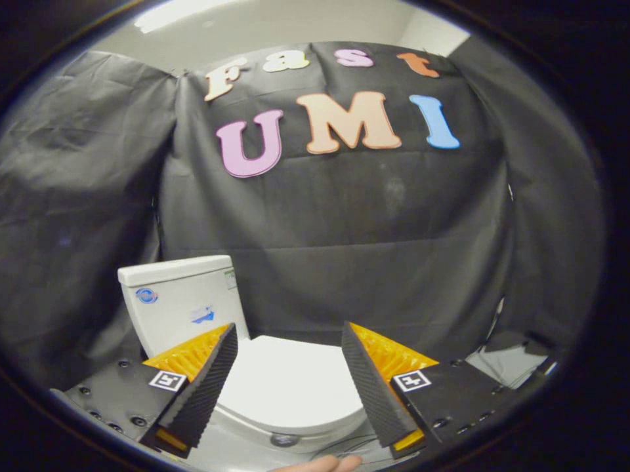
From the camera, how far is the spot at pixel (134, 145)? Round it. Tell me briefly.
The estimated depth of the spot at pixel (134, 145) from the camera is 0.57 m.
depth of the spot at pixel (147, 256)
Round it. Tell me briefly.
The camera is separated from the spot at pixel (147, 256) by 0.69 m.
Estimate how far from the lens the spot at pixel (398, 316) is. Round it. Tell me briefly.
The spot at pixel (398, 316) sits 0.66 m from the camera.
depth from camera for the spot at pixel (321, 127)
Round it. Tell me briefly.
The depth of the spot at pixel (321, 127) is 0.66 m.
Please report the distance between the lens and the spot at pixel (350, 320). Round it. Tell me briefly.
Measured from the camera, the spot at pixel (350, 320) is 0.69 m away.
